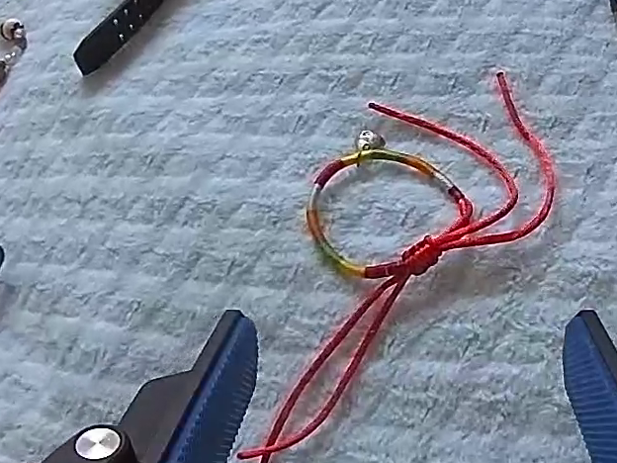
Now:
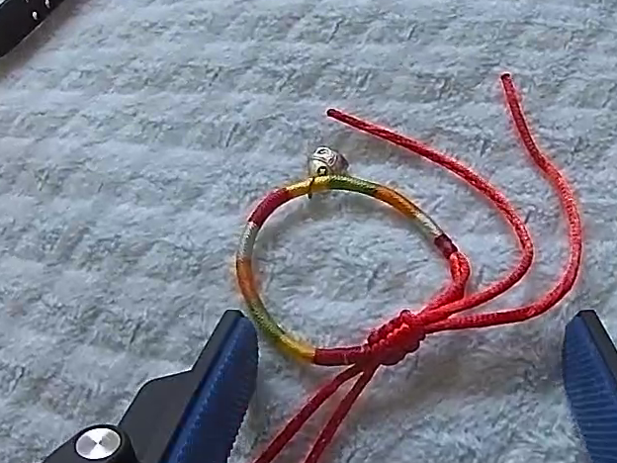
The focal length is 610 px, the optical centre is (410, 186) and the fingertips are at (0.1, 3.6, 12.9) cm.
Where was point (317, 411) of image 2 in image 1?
[366, 312]
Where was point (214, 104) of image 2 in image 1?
[281, 102]
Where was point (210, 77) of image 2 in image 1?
[276, 82]
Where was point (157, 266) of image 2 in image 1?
[245, 220]
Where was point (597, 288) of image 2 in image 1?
[568, 220]
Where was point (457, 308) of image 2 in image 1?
[464, 232]
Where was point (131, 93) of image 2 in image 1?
[214, 96]
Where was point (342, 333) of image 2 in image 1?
[384, 257]
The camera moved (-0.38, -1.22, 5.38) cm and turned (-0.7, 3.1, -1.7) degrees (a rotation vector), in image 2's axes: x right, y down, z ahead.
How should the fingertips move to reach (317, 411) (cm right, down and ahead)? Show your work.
Same point in image 1: (366, 312)
Lens distortion: too large to triangulate
Depth ≈ 11.7 cm
Right of the camera ≈ -1.9 cm
Down from the camera ≈ 4.6 cm
From the fingertips = (right, down, depth) - fingertips = (-1.9, 4.6, 11.7) - (0.1, 3.6, 12.9) = (-2.0, 1.0, -1.2) cm
Is that point where the fingertips would close? yes
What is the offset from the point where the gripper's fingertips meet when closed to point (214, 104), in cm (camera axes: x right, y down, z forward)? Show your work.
Same point in image 1: (281, 102)
Lens distortion: too large to triangulate
Depth ≈ 15.9 cm
Right of the camera ≈ -5.3 cm
Down from the camera ≈ -2.2 cm
From the fingertips = (right, down, depth) - fingertips = (-5.3, -2.2, 15.9) - (0.1, 3.6, 12.9) = (-5.4, -5.8, 3.0) cm
Is that point where the fingertips would close? no
